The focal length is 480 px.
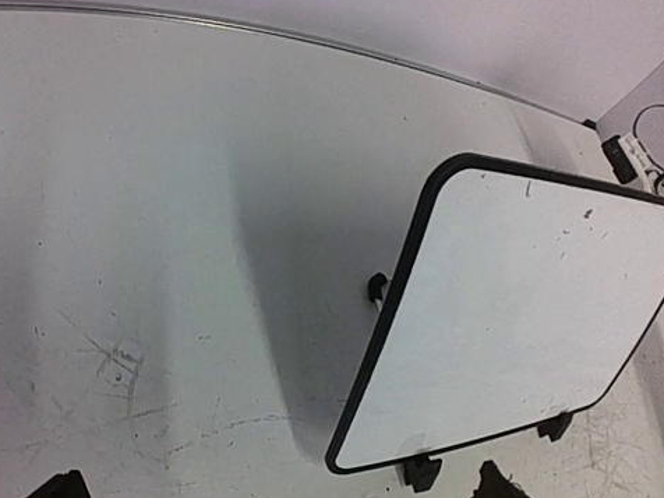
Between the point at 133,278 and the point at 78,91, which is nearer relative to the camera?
the point at 133,278

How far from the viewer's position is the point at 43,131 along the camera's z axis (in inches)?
12.91

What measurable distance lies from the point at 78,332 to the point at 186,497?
12.6 centimetres

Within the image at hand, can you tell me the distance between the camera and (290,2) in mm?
505

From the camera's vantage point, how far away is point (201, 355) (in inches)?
11.92

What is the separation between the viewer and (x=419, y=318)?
0.743 ft

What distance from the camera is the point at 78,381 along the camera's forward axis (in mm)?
259

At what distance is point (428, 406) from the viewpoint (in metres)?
0.28

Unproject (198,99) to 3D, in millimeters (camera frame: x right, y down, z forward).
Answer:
(-120, -138, 409)

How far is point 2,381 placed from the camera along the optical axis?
236 mm

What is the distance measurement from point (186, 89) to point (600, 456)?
552 millimetres

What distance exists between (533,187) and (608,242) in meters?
0.10

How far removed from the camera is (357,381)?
0.785ft

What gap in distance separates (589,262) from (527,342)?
0.205ft

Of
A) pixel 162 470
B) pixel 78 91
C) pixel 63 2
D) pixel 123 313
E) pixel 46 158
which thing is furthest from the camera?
pixel 63 2

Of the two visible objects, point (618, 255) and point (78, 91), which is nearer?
point (618, 255)

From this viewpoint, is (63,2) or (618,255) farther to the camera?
(63,2)

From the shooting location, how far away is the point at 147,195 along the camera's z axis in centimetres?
34.1

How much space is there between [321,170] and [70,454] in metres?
0.31

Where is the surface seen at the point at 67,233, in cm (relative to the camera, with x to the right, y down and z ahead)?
(-18.6, -1.2, 30.0)

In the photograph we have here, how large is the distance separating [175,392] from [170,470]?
0.05 metres

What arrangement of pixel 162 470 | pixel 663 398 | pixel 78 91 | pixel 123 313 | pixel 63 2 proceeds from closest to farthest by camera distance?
pixel 162 470 → pixel 123 313 → pixel 78 91 → pixel 63 2 → pixel 663 398

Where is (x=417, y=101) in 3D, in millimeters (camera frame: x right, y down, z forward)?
(105, -176, 546)
